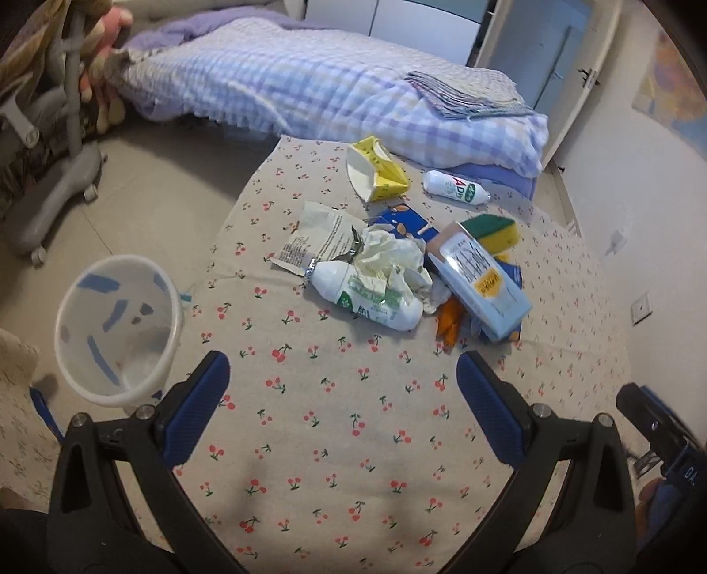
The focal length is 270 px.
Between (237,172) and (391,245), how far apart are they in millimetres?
790

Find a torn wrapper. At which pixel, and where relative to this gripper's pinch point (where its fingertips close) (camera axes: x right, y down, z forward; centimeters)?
(316, 236), offset (-2.8, -7.9, 16.1)

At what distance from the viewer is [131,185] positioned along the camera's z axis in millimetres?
733

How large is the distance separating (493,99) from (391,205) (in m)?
0.402

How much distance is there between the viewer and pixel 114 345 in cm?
30.7

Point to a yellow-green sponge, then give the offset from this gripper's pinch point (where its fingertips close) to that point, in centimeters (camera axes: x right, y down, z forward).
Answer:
[495, 228], offset (16.5, -8.9, 12.7)

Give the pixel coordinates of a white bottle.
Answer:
(365, 295)

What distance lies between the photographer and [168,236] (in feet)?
2.122

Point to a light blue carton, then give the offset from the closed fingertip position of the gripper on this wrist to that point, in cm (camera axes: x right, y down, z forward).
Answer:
[484,278], offset (13.2, -3.4, 9.8)

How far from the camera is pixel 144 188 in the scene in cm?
73.3

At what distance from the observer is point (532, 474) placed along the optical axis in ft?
0.133

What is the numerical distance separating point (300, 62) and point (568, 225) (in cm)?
125.5

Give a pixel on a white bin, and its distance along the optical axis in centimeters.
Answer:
(117, 327), 31.3 centimeters

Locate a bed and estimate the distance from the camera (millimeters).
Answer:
(318, 84), 471 millimeters

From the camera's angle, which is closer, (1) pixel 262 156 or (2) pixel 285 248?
(2) pixel 285 248

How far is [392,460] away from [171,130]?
4.676 ft

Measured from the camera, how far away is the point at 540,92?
89.90 inches

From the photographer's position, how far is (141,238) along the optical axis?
625 mm

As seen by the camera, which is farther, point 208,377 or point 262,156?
point 262,156

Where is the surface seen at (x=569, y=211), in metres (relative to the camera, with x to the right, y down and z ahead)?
(1.393, -0.406, 1.197)

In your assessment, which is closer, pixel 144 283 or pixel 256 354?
pixel 256 354

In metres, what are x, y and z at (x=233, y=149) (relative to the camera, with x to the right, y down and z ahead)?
(-0.423, -0.497, 0.911)

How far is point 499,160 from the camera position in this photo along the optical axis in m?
0.373
